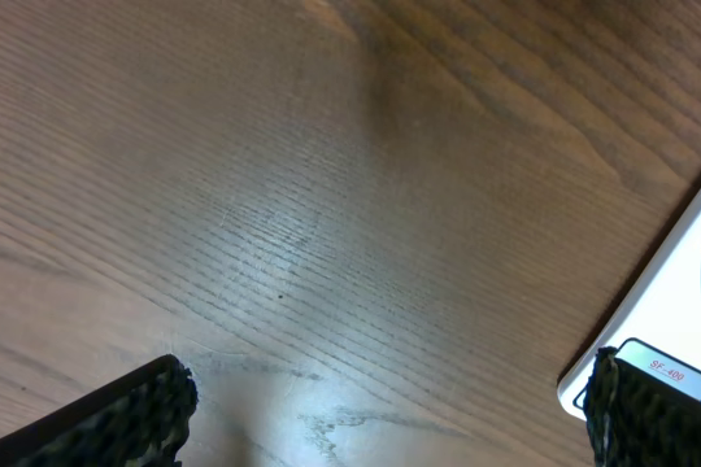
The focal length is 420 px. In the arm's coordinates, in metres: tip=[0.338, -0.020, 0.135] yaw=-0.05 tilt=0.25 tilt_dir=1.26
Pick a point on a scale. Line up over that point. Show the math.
Scale: at (687, 330)
Going straight down, the gripper lands at: (372, 239)
Gap right in the picture ~ 0.171 m
Gap up in the picture ~ -0.045 m
Picture right, in the arm's axes = (cos(yaw), sin(yaw)) = (cos(-0.05), sin(-0.05)) = (0.999, -0.050)
Picture up, in the arm's axes = (-sin(yaw), cos(yaw)) = (0.050, 0.999)
Move = gap right * picture right + gap up * picture up = 0.171 * (0.999, -0.050) + (-0.045) * (0.050, 0.999) = (0.169, -0.054) m
New position = tip + move = (0.338, -0.020) + (0.169, -0.054) = (0.507, -0.074) m
Length of the move = sqrt(0.169**2 + (-0.054)**2) = 0.177 m
Lined up already (within 0.02 m)? 0.177 >= 0.02, so no
